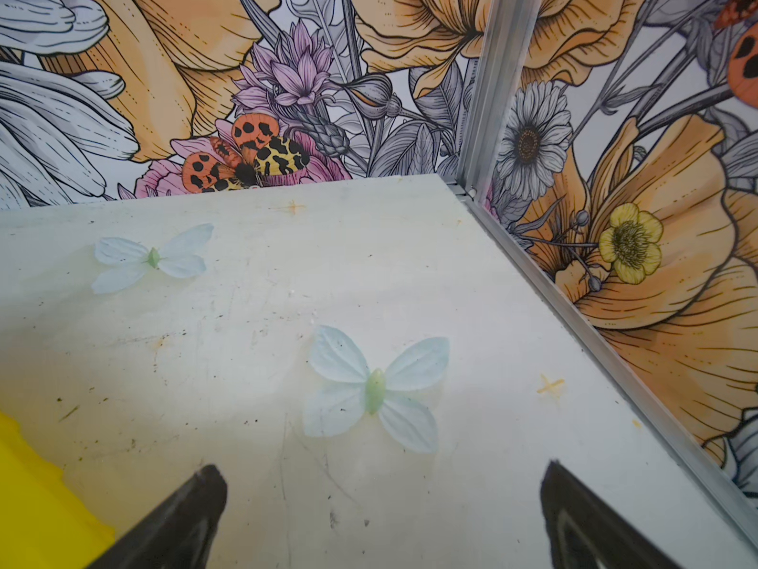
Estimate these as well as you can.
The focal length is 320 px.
### Which way is the bright yellow rectangular plastic bin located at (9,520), left or right of the gripper jaws?
left

### In the wrist camera image, does the gripper need to move up or down to point straight at the bright yellow rectangular plastic bin?
down

